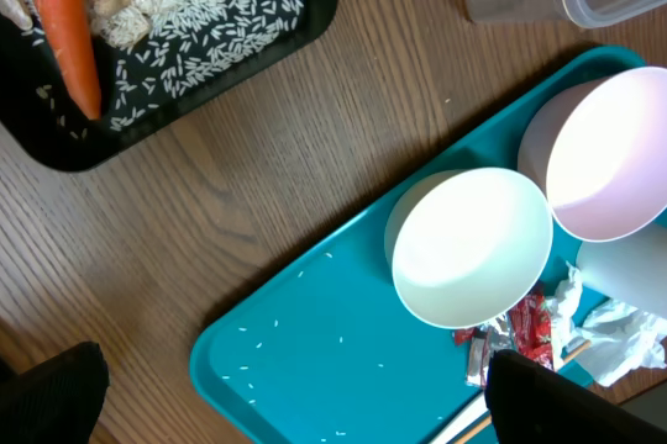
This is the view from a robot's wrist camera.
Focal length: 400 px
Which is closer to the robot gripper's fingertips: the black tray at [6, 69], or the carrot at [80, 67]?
The carrot
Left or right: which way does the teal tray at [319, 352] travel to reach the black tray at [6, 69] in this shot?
Left
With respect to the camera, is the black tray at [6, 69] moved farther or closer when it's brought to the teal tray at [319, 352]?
Farther
